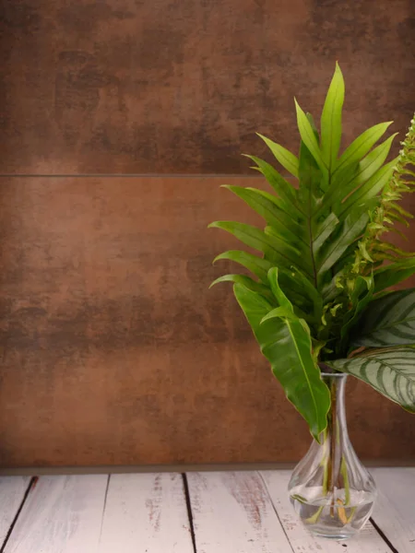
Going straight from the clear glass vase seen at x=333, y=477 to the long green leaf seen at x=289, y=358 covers 16.9 cm.
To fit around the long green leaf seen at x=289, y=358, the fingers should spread 5.1 cm.
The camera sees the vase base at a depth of 119.7 cm.
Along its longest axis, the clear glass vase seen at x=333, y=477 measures 19.5 cm.
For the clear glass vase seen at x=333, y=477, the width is 9.4 cm.
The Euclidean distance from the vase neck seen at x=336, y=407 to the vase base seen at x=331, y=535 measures 15.5 cm.
